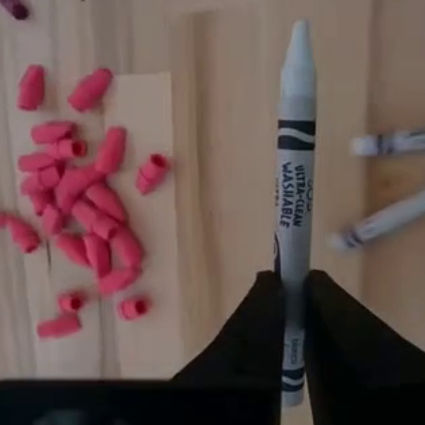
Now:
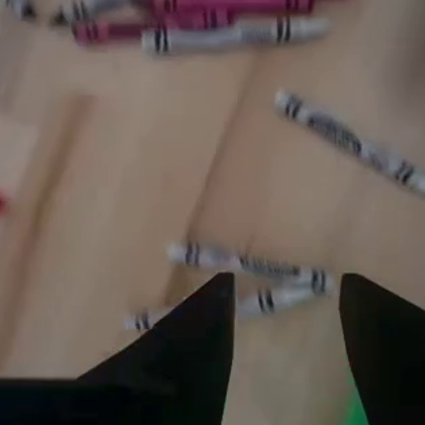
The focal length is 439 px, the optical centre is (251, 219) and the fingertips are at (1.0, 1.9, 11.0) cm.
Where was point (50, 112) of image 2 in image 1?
[174, 48]
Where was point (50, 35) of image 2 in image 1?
out of view
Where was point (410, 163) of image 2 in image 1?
out of view
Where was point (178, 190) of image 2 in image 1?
[342, 77]
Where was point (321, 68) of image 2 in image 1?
out of view
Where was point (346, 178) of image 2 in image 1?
out of view
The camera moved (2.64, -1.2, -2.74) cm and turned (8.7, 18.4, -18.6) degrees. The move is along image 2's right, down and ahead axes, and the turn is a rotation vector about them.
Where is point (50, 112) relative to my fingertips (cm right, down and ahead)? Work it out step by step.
In image 1: (174, 48)
Lens distortion: small
Without the rotation = (174, 48) rotated by (-8.7, -18.4, 18.6) degrees = (79, 69)
Parallax in y = 69 − 112 = -43 px
Pixels from centre = 69 − 219 = -150 px
Depth = (focal length × move down − pixels from centre × move ahead) ÷ parallax = (439 × (-1.2) − (-150) × (-2.74)) ÷ (-43) = (-526.8 − 411) ÷ (-43) = -937.8 ÷ (-43) = 21.8 cm
Right of the camera = (x − centre x) × depth ÷ focal length = (50 − 251) × 21.8 ÷ 439 = -10.0 cm
Down from the camera = (y − centre y) × depth ÷ focal length = (112 − 219) × 21.8 ÷ 439 = -5.3 cm
From the fingertips = (right, down, depth) − fingertips = (-10.0, -5.3, 21.8) − (1.0, 1.9, 11.0) = (-11.0, -7.2, 10.8) cm
Between the fingers? no
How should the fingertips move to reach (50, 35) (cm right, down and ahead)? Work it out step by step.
In image 1: out of view, so can't triangulate
Estimated depth ≈ 22.9 cm
Right of the camera ≈ -10.6 cm
Down from the camera ≈ -9.7 cm
From the fingertips = (right, down, depth) − fingertips = (-10.6, -9.7, 22.9) − (1.0, 1.9, 11.0) = (-11.6, -11.6, 11.9) cm
Between the fingers? no
